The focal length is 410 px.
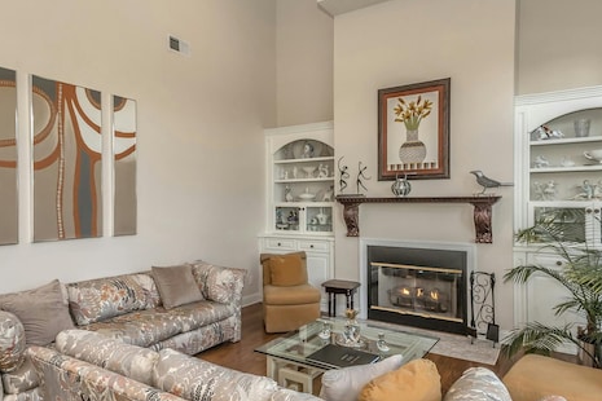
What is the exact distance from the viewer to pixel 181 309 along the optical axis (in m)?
3.69

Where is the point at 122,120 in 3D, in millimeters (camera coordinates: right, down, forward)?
(-1760, -780, 4012)

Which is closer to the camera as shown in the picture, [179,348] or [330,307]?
[179,348]

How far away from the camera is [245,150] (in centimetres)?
567

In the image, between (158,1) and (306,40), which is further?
(306,40)

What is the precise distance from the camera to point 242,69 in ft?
18.5

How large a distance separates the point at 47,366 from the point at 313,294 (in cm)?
293

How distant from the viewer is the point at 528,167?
4.22 meters

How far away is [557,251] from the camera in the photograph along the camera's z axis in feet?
13.1

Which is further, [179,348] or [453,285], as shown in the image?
[453,285]

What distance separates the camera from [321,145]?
5816 mm

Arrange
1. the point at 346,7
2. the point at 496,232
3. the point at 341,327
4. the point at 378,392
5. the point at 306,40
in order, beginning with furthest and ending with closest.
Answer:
the point at 306,40
the point at 346,7
the point at 496,232
the point at 341,327
the point at 378,392

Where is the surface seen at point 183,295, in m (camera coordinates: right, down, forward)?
(-1.12, 0.90, 3.85)

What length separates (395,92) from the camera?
481cm

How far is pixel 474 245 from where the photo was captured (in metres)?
4.39

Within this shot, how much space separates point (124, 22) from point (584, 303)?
15.2ft

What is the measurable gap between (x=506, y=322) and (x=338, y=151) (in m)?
2.63

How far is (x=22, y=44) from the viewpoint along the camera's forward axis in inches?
128

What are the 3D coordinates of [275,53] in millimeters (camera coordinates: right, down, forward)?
(-401, -2213, 6290)

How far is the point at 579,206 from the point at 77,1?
16.4 feet

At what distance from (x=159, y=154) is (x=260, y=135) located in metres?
1.87

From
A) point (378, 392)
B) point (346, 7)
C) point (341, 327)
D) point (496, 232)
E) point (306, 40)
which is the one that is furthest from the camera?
point (306, 40)

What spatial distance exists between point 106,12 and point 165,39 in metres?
0.71
